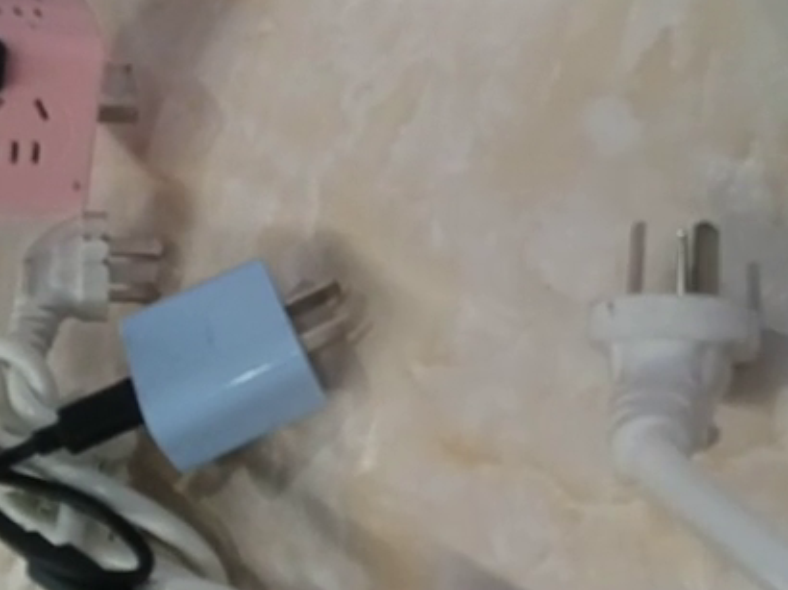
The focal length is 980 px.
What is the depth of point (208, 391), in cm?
23.0
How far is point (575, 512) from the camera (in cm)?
21.0
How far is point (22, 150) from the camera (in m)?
0.274
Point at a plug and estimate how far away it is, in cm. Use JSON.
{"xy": [220, 368], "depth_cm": 23.2}
